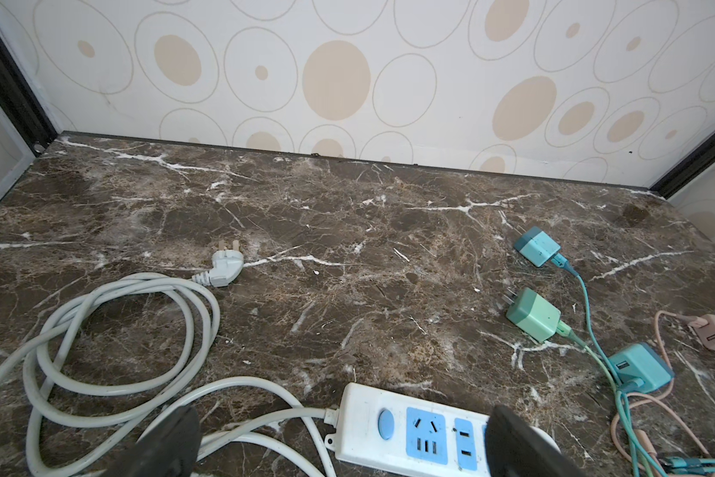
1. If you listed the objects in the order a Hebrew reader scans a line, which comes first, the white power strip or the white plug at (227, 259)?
the white power strip
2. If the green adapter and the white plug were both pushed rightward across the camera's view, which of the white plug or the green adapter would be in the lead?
the green adapter
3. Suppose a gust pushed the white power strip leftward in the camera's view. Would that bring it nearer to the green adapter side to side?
no
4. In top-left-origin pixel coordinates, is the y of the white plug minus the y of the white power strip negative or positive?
negative
